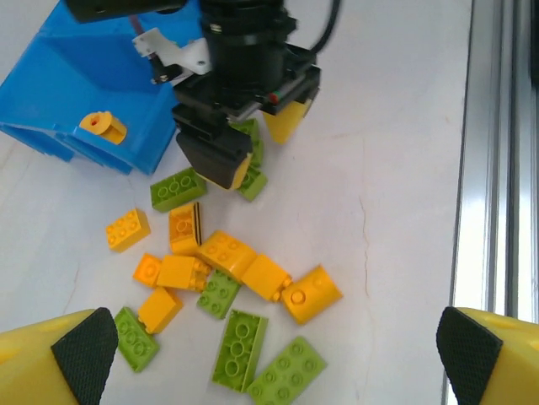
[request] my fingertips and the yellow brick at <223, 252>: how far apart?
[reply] 23.5 cm.
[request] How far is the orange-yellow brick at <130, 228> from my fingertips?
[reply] 34.1 cm.
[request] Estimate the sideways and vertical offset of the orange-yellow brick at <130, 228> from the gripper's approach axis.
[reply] 16.9 cm left, 12.5 cm down.
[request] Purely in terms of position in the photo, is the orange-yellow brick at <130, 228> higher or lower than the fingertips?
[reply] Higher.
